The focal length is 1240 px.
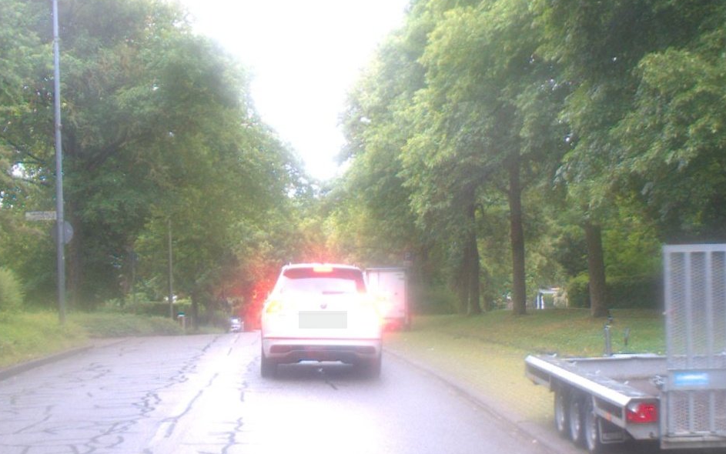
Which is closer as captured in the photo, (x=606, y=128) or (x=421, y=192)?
(x=606, y=128)

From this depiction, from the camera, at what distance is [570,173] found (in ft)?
74.4

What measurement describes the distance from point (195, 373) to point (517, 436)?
29.0 feet

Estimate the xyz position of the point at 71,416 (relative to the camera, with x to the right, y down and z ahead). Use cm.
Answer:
(-323, 201, 1378)

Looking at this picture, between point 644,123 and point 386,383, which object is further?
point 644,123

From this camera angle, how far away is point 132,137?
46.3m

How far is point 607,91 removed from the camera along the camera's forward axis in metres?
21.6

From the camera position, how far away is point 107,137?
47.3 m

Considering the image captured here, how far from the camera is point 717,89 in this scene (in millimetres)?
19185

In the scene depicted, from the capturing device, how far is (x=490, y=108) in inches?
1099

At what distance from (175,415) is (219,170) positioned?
38.0m

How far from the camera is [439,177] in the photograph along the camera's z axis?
1179 inches

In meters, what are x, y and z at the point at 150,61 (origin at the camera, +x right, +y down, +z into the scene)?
(-7.46, -5.52, 43.86)

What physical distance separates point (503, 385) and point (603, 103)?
6981 mm

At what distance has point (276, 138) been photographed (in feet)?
167

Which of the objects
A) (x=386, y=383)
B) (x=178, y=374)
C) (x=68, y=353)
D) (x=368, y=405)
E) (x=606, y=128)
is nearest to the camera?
(x=368, y=405)

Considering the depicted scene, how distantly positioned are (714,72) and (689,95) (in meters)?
0.50

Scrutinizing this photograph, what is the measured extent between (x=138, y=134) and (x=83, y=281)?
6.24 meters

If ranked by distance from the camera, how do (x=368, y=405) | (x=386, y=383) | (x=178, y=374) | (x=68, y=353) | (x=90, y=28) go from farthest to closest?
(x=90, y=28)
(x=68, y=353)
(x=178, y=374)
(x=386, y=383)
(x=368, y=405)

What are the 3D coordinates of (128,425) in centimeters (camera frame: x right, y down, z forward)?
(-237, 191, 1254)

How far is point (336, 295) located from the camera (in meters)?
17.7

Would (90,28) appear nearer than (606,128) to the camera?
No

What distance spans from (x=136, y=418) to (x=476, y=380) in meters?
5.95
